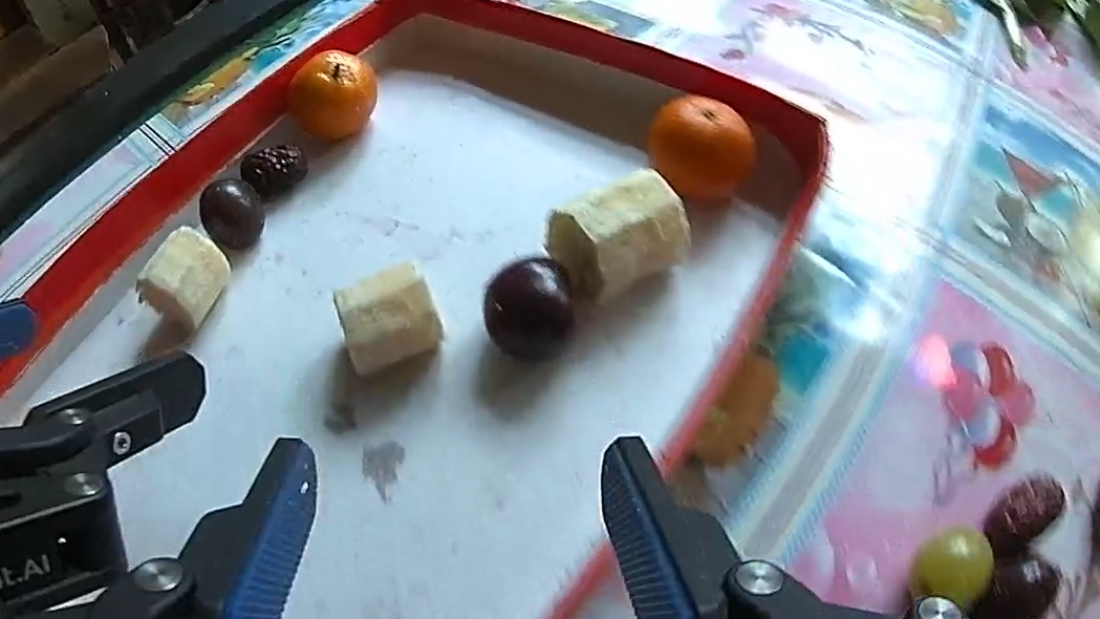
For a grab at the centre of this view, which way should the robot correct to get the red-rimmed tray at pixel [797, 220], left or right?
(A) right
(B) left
(A)
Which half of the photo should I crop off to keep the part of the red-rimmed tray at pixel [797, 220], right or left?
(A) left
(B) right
(A)
